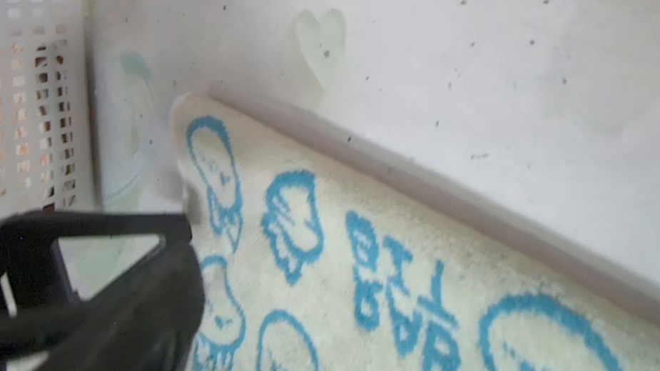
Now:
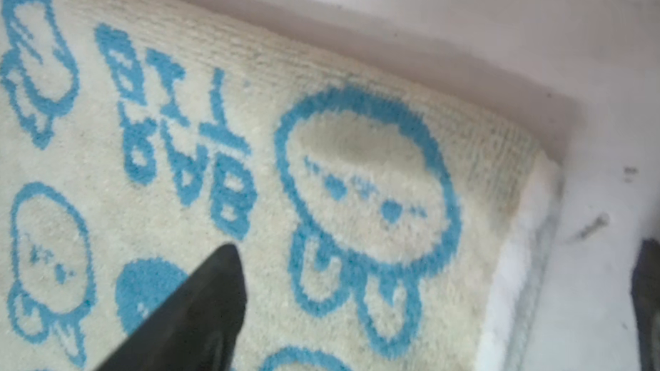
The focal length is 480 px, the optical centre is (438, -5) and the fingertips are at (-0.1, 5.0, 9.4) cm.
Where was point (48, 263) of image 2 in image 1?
out of view
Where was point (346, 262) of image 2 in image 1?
out of view
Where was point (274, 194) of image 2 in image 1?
[475, 365]
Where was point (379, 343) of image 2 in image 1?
out of view
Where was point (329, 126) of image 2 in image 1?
[526, 324]
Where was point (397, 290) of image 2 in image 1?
out of view
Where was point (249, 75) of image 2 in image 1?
[464, 270]
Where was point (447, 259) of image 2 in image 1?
out of view
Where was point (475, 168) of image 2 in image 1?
out of view
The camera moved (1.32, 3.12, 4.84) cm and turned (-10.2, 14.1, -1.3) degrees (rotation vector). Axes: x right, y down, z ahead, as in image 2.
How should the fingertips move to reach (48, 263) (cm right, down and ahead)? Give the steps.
Match in image 1: out of view, so can't triangulate
Estimated depth ≈ 17.8 cm
Right of the camera ≈ -14.5 cm
Down from the camera ≈ 9.2 cm
Offset = (right, down, depth) − fingertips = (-14.5, 9.2, 17.8) − (-0.1, 5.0, 9.4) = (-14.4, 4.2, 8.4) cm
Is that point where the fingertips would close? no
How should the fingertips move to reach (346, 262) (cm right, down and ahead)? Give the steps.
Match in image 1: out of view, so can't triangulate
Estimated depth ≈ 12.0 cm
Right of the camera ≈ -2.3 cm
Down from the camera ≈ 6.2 cm
Offset = (right, down, depth) − fingertips = (-2.3, 6.2, 12.0) − (-0.1, 5.0, 9.4) = (-2.2, 1.2, 2.6) cm
Is that point where the fingertips would close? no
